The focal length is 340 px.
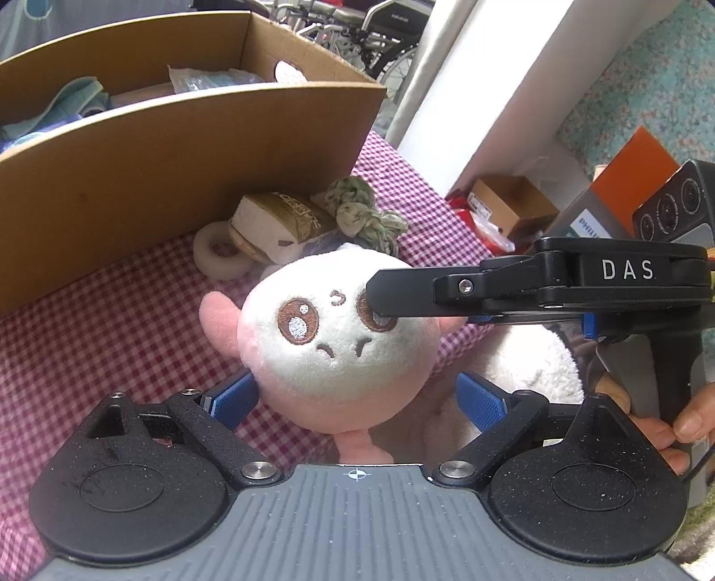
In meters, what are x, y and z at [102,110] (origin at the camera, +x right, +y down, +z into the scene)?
(-0.267, -0.191, 0.232)

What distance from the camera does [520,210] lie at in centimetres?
100.7

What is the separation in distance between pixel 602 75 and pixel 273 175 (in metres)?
1.337

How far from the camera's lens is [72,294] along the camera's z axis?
0.162 m

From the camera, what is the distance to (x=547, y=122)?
3.028 feet

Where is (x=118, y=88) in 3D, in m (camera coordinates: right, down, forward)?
(-0.279, -0.240, 0.259)

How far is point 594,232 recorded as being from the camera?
564 mm

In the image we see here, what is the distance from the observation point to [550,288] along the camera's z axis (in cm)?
8.0

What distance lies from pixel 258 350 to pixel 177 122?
5.02 inches

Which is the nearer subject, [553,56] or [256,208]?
[256,208]

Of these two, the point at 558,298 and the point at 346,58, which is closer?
the point at 558,298

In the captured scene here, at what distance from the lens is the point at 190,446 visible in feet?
0.233

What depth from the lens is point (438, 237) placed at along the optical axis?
0.327 meters

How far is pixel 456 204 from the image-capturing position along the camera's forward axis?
102.2cm

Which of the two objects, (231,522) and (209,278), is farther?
(209,278)

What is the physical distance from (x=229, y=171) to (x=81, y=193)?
98mm

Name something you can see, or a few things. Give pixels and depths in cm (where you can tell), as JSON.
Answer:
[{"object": "cardboard box", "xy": [178, 147], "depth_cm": 15.5}, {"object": "white ring", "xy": [220, 254]}, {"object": "speaker", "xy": [670, 205]}, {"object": "wheelchair", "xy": [380, 31], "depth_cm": 90.5}]

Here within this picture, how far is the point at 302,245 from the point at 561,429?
0.540 feet
